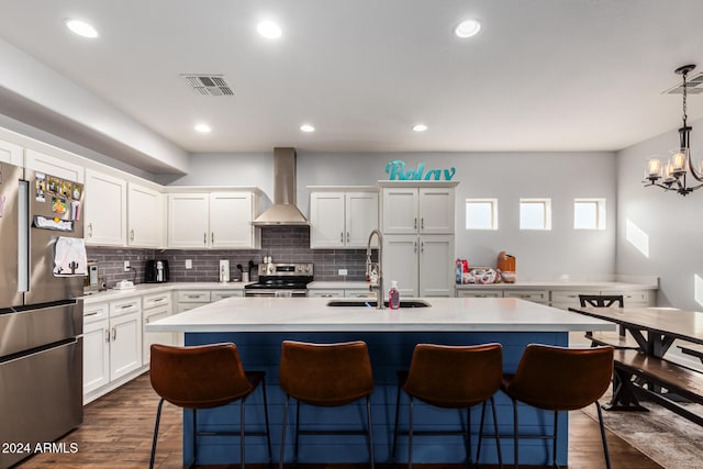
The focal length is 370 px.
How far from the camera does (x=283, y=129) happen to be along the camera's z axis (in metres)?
4.32

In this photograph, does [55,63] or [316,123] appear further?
[316,123]

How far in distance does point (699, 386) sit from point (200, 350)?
303 cm

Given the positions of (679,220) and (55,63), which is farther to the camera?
(679,220)

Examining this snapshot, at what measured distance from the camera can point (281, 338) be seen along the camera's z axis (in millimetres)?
2232

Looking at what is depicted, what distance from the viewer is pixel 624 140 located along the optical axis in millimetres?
4754

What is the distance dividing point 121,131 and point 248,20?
88.7 inches

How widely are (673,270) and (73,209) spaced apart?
20.3ft

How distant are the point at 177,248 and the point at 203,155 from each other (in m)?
1.43

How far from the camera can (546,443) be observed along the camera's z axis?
2.26 metres

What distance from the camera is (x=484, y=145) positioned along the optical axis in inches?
198

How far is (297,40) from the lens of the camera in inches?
98.6

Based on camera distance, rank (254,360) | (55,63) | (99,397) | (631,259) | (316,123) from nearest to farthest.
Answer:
1. (254,360)
2. (55,63)
3. (99,397)
4. (316,123)
5. (631,259)

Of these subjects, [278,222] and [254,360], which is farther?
[278,222]

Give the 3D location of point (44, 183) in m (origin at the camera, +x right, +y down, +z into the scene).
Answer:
(-2.10, -0.35, 2.51)

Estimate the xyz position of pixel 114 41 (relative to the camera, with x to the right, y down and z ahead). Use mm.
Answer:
(-1617, -1320, 2500)

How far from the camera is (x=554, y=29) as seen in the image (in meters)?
2.38

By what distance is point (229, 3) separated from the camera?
214cm

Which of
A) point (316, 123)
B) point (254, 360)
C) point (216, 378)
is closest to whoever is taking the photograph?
point (216, 378)

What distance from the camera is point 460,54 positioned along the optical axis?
8.82ft

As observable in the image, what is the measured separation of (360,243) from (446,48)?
2.82 m

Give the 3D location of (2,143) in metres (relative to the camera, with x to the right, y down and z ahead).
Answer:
(-2.30, -0.60, 2.42)

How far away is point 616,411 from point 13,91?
5.23 m
